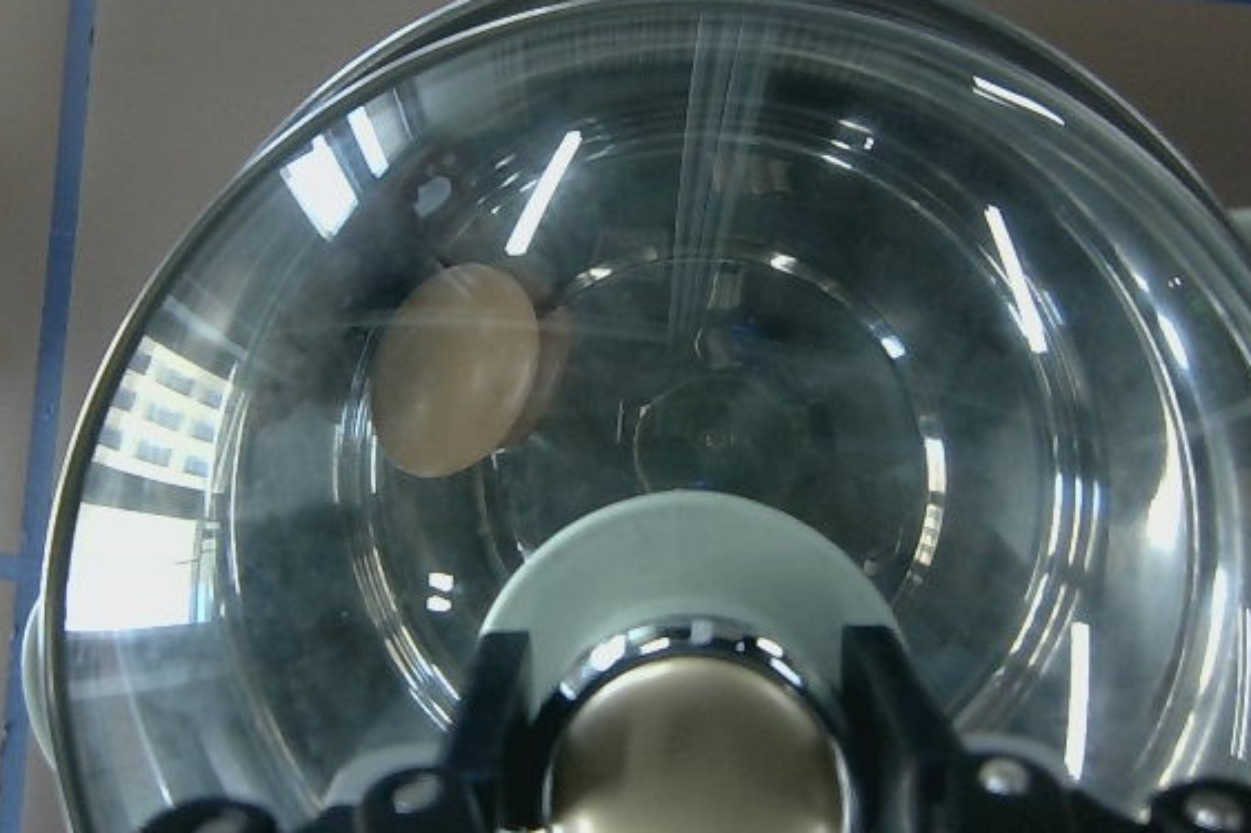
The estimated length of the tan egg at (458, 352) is six centimetres.
